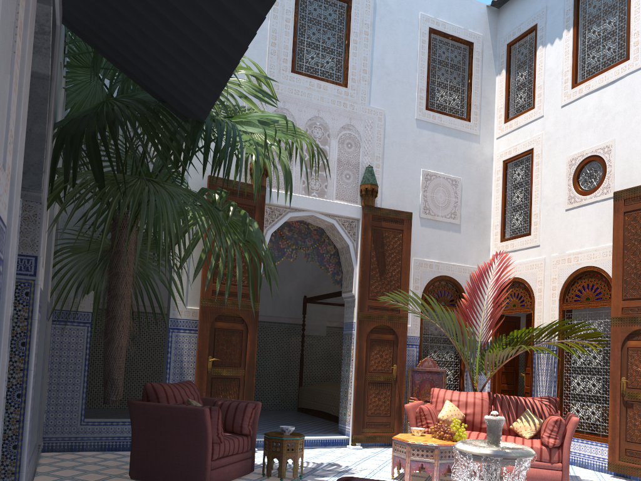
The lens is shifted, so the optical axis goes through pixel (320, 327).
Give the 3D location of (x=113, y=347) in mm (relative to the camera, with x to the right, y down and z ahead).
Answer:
(-1368, 137, 3625)

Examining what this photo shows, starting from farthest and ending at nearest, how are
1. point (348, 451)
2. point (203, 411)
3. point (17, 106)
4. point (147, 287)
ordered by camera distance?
1. point (348, 451)
2. point (147, 287)
3. point (203, 411)
4. point (17, 106)

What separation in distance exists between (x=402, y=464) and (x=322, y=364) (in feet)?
15.0

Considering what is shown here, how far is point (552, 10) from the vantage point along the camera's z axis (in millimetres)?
5914

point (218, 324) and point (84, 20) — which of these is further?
point (218, 324)

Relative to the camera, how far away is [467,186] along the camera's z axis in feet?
21.1

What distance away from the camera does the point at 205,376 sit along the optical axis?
498 centimetres

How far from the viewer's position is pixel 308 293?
8560 millimetres

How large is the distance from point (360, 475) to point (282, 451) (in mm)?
742

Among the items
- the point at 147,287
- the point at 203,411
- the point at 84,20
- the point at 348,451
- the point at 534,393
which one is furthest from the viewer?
the point at 534,393

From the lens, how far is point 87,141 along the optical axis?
271 cm

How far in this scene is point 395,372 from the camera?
5820 millimetres

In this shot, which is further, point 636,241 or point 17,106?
point 636,241

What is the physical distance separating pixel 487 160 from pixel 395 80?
147 centimetres

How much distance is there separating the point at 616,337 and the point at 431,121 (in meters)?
3.12

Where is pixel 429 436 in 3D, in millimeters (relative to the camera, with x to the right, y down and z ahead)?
(875, 873, 4391)

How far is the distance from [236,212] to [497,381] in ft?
12.8

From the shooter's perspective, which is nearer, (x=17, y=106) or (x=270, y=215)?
(x=17, y=106)

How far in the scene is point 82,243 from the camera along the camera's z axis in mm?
4345

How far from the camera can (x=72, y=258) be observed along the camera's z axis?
14.6 ft

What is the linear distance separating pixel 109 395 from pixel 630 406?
4.18m

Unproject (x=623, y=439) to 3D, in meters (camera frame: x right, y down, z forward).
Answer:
(2.60, 0.97, 4.71)

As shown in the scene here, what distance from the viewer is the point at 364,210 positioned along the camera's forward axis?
18.9ft
